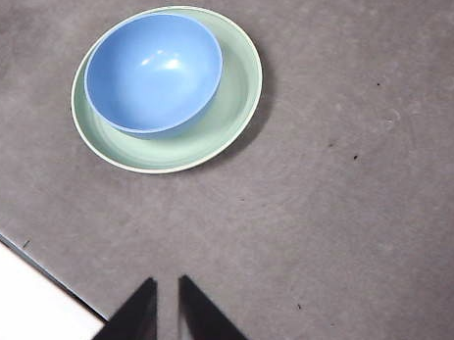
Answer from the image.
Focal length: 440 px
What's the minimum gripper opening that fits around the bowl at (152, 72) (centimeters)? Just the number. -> 13.3
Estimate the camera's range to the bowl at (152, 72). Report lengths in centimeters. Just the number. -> 47.2
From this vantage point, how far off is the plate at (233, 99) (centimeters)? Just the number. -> 44.9
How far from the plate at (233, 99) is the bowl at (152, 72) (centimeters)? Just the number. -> 9.3
